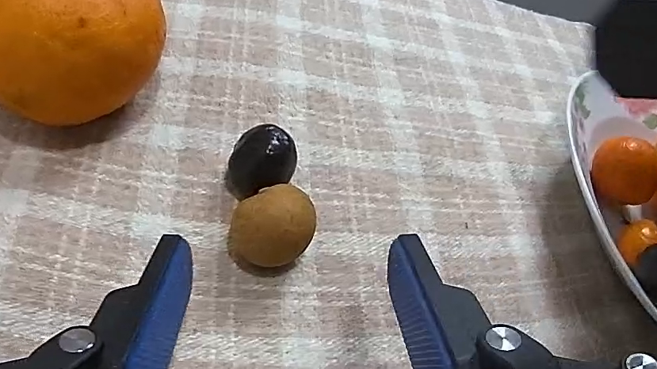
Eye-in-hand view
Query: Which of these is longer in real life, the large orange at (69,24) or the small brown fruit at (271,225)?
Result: large orange
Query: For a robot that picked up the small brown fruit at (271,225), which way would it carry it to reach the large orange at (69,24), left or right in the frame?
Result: left
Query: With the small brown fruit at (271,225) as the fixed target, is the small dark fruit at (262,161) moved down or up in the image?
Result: down
